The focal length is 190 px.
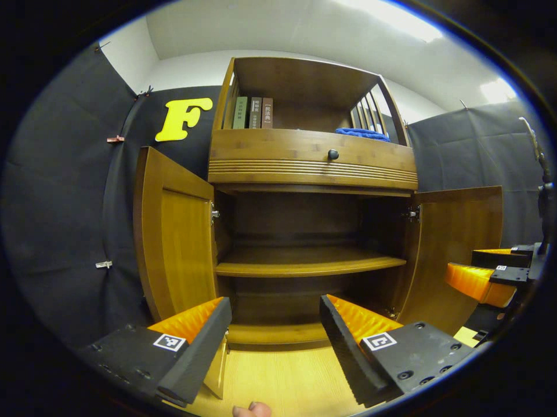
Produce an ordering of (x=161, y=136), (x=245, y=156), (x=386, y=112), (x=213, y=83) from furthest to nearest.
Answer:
(x=386, y=112) > (x=213, y=83) > (x=161, y=136) > (x=245, y=156)

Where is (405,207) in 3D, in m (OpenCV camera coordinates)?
(0.383, -0.006, 0.467)

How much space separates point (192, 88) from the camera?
2.654 ft

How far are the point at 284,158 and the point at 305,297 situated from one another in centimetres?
70.3

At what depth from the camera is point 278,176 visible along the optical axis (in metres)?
0.403

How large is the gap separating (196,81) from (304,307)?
5.028 feet

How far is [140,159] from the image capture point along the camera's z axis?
0.119 metres

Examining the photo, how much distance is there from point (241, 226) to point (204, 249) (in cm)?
42.4

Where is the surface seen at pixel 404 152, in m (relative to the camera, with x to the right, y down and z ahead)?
(0.367, -0.188, 0.428)

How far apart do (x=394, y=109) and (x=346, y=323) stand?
68.3 cm

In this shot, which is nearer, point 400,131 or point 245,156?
point 245,156

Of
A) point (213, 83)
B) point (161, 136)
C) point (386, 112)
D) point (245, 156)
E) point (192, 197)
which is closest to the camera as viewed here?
point (192, 197)

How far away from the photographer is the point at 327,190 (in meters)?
0.419

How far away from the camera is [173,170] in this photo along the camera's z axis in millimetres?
179

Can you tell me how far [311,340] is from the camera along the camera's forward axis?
43.8 cm

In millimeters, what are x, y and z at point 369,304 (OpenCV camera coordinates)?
(371, 435, 587)

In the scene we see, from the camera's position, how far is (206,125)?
0.819 m

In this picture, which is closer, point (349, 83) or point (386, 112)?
point (349, 83)

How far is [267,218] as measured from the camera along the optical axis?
76.4cm

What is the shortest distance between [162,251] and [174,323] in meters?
0.091

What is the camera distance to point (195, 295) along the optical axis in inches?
9.49

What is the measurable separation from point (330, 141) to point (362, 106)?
53.2cm

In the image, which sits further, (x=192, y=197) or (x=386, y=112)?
(x=386, y=112)
